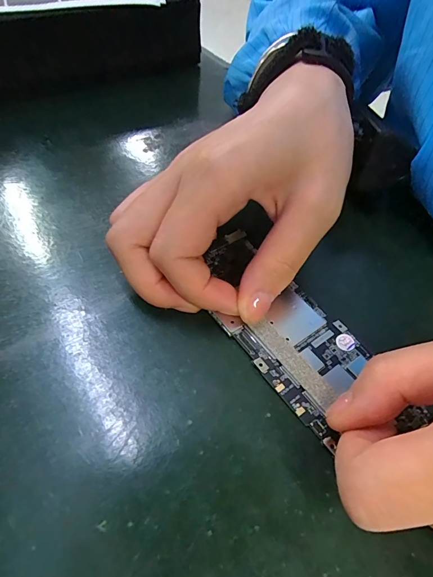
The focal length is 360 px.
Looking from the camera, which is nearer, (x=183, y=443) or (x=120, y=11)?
(x=183, y=443)

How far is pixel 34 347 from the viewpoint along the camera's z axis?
0.146m

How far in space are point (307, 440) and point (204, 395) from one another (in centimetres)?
4.1

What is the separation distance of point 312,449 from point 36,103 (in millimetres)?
320

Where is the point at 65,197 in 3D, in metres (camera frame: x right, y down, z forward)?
(-0.087, -0.053, 0.207)

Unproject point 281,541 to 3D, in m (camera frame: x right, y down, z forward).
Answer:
(0.020, 0.078, 0.110)

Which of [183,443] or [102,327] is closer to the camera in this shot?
[183,443]

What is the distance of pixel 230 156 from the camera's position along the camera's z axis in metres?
0.130

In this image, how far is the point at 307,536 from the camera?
112 millimetres

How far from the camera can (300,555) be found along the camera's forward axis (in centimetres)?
10.9

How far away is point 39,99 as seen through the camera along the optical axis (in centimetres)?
28.9

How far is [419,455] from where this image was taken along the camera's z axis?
0.088 m

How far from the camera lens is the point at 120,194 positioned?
210 mm

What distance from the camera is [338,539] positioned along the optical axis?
11.1 centimetres

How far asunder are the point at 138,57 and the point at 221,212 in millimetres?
253

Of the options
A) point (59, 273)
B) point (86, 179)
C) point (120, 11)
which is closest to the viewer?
point (59, 273)

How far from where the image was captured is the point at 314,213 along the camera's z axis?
0.143 metres

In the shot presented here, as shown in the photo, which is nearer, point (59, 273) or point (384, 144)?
point (59, 273)

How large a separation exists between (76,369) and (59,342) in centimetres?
1.5

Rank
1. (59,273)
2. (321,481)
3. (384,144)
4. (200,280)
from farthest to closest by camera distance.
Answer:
1. (384,144)
2. (59,273)
3. (200,280)
4. (321,481)

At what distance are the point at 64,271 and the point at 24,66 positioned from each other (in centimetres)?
20.1

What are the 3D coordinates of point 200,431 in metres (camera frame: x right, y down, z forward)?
(-0.006, 0.052, 0.130)

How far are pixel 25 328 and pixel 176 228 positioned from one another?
0.256 feet
